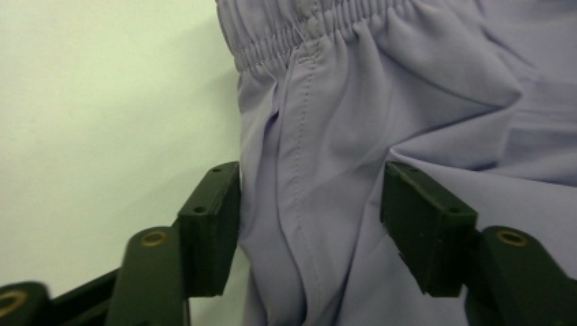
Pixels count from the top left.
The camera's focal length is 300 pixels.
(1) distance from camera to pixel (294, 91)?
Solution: Looks like 118 millimetres.
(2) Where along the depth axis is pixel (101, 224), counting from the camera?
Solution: Looks like 117 millimetres.
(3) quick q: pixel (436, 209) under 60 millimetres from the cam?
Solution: no
